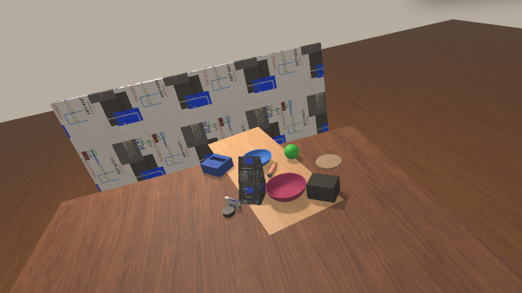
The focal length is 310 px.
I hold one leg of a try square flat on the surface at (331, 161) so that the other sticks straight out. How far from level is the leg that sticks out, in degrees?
90
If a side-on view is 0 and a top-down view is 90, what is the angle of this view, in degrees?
28
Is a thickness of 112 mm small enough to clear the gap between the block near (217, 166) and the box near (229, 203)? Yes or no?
yes
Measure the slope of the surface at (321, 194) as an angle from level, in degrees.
90
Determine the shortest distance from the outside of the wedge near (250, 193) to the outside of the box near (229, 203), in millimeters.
14
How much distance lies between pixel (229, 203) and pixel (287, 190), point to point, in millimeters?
191
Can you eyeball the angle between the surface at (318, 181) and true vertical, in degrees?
89
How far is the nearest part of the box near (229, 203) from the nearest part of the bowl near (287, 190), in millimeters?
86
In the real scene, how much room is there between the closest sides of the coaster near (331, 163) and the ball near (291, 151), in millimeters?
70
